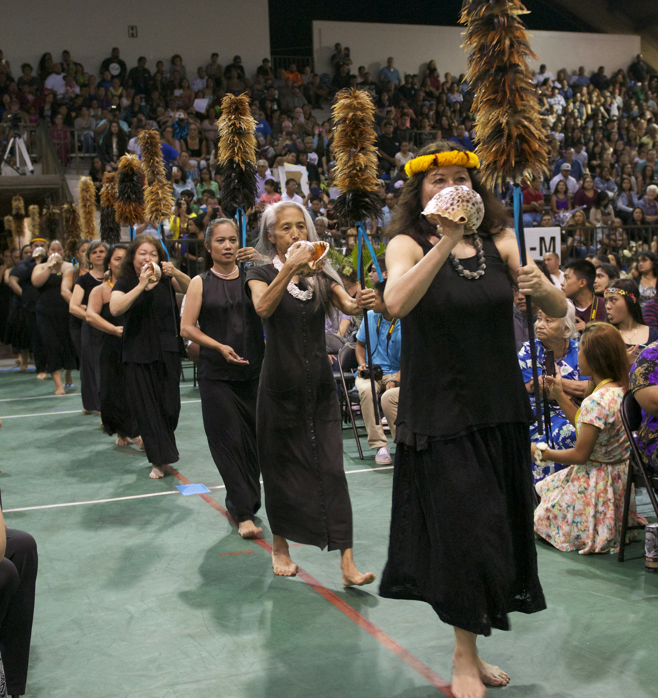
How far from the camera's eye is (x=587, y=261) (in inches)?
267

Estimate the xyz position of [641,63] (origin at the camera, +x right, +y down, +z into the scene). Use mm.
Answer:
(9435, -8611, 23609)

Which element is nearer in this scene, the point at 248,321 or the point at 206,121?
the point at 248,321

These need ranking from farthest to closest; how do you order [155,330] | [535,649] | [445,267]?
[155,330] > [535,649] > [445,267]

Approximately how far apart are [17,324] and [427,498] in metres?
11.2

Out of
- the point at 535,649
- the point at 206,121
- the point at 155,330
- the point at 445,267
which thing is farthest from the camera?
the point at 206,121

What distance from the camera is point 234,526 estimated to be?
4.79 metres

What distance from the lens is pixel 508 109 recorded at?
2518 mm

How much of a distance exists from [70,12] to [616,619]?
1979 cm

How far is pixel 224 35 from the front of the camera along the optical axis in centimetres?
2052

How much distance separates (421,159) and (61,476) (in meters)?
4.55

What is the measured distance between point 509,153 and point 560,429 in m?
2.59

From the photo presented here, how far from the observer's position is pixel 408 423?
2623 mm

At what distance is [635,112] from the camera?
21.6 m

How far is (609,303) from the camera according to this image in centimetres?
573

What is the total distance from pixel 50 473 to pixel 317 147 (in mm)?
12071

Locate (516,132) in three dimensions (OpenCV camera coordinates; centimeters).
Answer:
(60, -70, 251)

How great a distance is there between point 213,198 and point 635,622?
36.9 feet

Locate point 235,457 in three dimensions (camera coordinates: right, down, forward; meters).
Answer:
(-0.56, 0.65, 4.64)

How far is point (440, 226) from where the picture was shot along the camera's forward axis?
93.1 inches

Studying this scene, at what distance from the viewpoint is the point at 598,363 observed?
13.7ft

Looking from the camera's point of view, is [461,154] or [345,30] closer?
[461,154]
